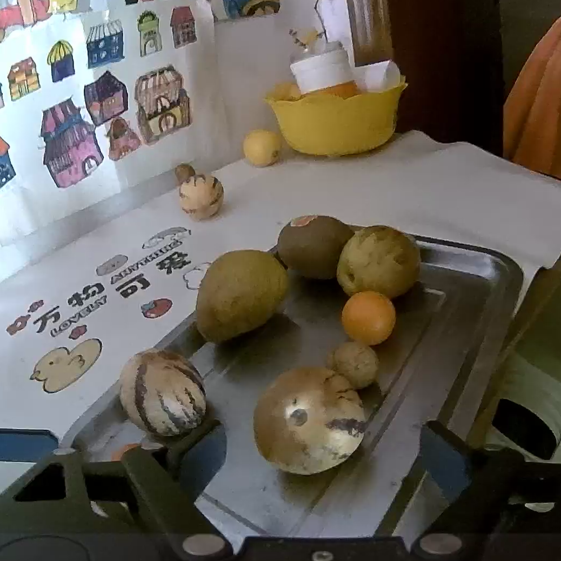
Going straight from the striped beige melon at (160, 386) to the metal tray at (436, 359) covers 16 cm.
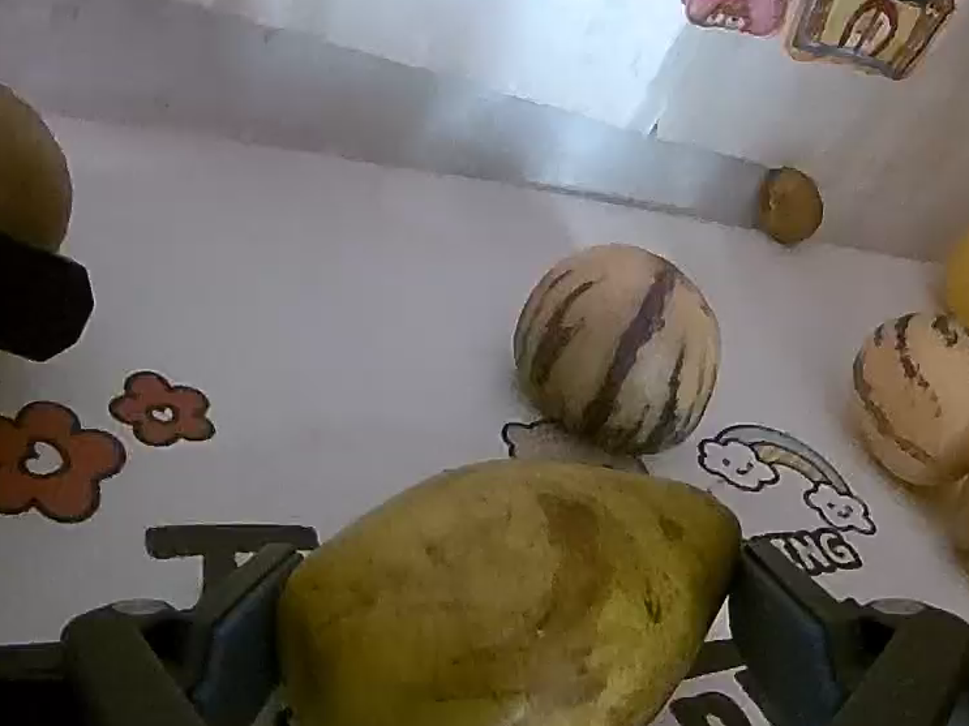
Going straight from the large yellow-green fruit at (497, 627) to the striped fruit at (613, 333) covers 13 cm.
